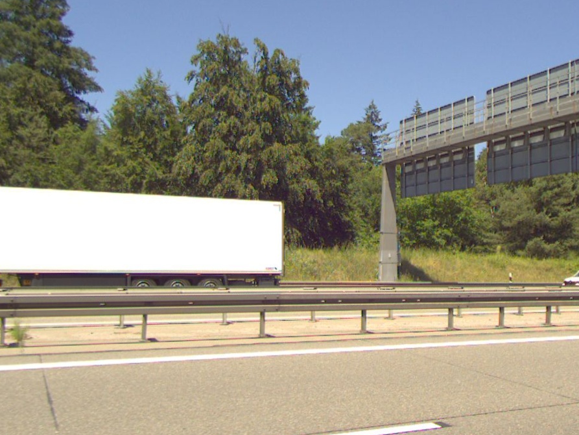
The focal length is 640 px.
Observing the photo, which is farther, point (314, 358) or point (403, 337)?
point (403, 337)

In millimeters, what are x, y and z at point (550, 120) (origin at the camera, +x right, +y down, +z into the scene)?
(11433, -4066, 27372)

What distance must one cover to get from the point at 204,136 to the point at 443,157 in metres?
22.1

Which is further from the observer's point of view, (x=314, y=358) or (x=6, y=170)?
(x=6, y=170)

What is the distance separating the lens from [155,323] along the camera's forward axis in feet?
39.8

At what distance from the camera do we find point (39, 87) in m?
54.6

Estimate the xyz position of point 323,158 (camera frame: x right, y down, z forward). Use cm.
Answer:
(285, -468, 5335)

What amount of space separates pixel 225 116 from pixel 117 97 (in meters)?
10.5

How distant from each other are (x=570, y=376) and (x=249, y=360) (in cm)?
401

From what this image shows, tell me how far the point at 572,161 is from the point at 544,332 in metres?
17.0

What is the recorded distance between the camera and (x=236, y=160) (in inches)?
1893

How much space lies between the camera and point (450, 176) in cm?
3376

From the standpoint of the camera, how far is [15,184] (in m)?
48.3

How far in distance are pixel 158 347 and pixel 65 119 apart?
56.3 m

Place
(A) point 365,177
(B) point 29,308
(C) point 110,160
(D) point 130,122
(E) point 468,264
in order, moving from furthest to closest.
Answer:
(A) point 365,177 → (D) point 130,122 → (C) point 110,160 → (E) point 468,264 → (B) point 29,308

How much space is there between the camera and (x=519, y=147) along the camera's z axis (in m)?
29.0

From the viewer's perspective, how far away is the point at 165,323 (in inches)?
485

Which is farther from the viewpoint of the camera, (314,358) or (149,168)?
(149,168)

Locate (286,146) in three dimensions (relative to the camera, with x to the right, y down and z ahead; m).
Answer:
(-0.20, -4.96, 47.07)

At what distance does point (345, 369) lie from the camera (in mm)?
7775

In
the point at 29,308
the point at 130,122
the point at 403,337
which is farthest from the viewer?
the point at 130,122

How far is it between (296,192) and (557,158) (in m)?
24.4

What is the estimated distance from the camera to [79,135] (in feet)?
170
